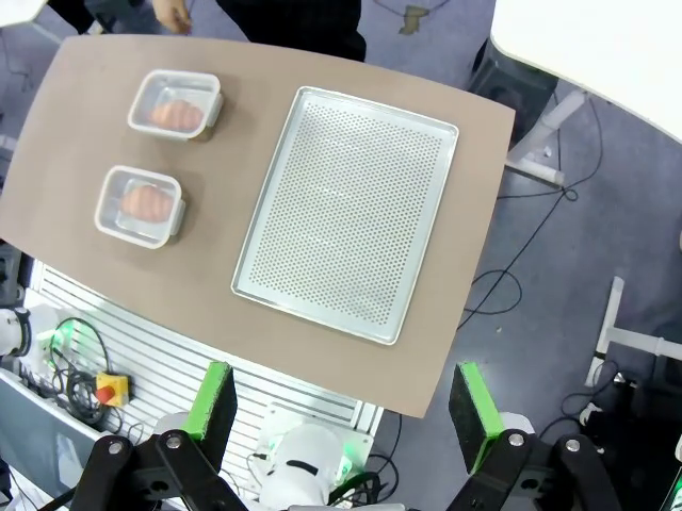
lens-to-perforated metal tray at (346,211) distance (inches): 26
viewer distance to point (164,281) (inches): 27
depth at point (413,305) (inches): 26
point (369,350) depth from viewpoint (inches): 26
